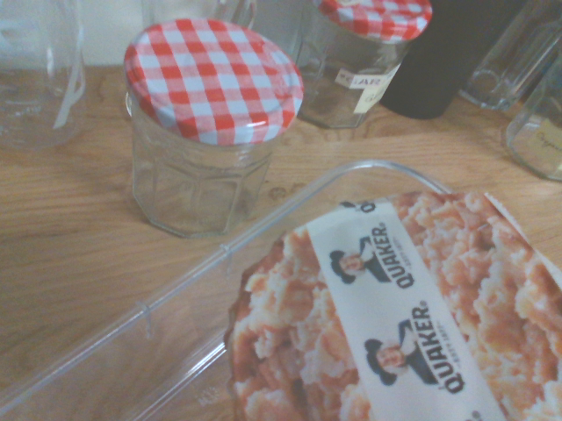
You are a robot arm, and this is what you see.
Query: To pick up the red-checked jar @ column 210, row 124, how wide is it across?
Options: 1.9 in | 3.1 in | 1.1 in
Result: 3.1 in
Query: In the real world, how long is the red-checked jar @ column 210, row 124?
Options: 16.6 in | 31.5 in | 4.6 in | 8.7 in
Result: 4.6 in
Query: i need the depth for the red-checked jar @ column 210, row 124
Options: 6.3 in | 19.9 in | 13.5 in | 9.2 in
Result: 9.2 in
